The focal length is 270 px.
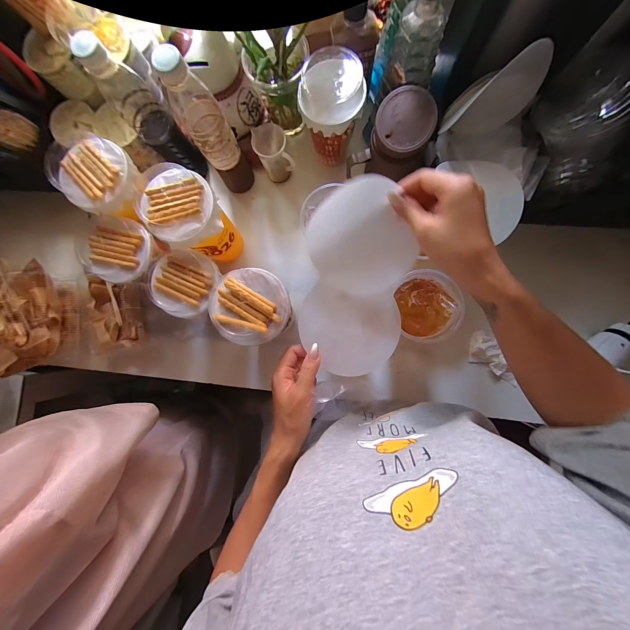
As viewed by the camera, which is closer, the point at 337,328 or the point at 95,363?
the point at 337,328

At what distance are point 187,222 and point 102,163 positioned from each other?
0.451 feet

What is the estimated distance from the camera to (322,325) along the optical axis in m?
0.332

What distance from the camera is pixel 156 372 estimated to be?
1.598 feet

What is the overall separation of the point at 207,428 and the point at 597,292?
0.800m

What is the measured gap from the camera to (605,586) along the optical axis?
0.131 metres

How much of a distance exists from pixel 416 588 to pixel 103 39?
674 mm

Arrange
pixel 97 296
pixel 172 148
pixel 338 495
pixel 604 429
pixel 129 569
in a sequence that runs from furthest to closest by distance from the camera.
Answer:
1. pixel 97 296
2. pixel 172 148
3. pixel 129 569
4. pixel 604 429
5. pixel 338 495

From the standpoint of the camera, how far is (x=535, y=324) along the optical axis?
23.2cm

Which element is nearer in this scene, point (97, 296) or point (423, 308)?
point (423, 308)

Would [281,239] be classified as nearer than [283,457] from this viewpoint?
No

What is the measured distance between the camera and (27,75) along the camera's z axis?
0.377 meters

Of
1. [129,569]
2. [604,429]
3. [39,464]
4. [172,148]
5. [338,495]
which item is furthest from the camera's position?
[172,148]

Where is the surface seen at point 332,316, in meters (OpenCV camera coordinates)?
(0.022, 0.002, 0.332)

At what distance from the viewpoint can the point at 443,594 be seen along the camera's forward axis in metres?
0.133

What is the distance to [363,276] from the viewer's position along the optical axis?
0.324 metres

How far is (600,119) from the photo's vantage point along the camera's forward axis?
0.304 metres

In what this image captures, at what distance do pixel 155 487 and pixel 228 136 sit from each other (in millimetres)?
563

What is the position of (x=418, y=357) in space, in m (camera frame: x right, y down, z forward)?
(0.174, 0.072, 0.447)

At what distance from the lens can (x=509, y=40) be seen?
0.307m

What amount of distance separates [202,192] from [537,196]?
473mm

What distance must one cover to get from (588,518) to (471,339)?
31.1 cm

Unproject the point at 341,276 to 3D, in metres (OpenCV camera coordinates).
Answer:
(0.033, -0.047, 0.325)
